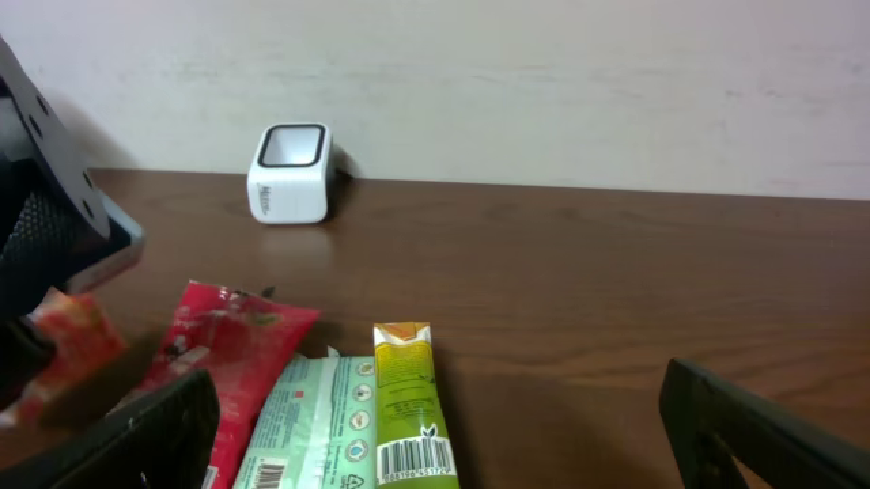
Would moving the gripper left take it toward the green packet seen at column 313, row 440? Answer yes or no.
yes
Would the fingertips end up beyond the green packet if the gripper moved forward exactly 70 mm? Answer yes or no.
no
